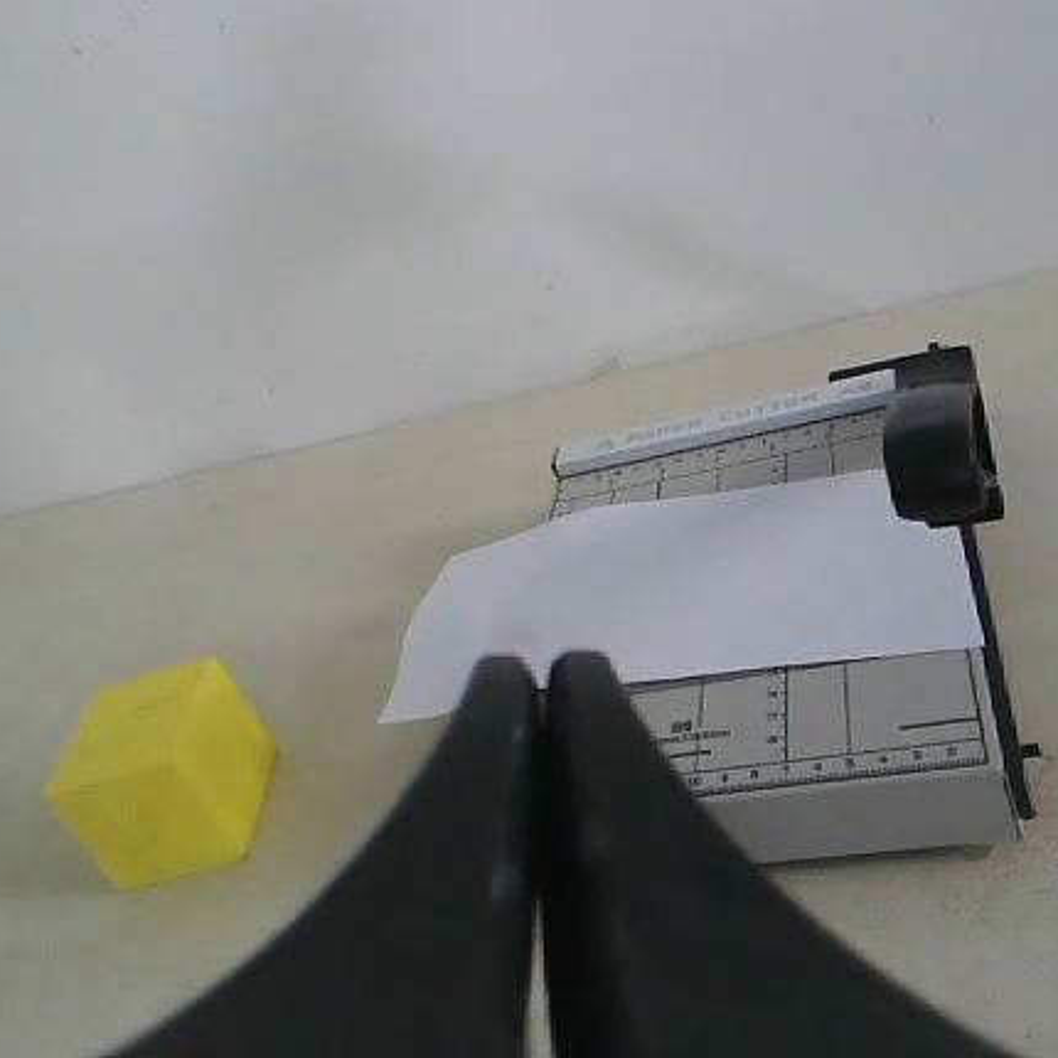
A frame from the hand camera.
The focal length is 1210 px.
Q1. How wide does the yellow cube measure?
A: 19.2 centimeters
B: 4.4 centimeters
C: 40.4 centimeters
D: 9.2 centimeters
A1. D: 9.2 centimeters

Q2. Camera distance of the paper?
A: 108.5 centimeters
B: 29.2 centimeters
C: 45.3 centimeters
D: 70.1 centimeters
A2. C: 45.3 centimeters

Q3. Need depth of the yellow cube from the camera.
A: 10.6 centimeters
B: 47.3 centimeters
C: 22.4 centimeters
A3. B: 47.3 centimeters

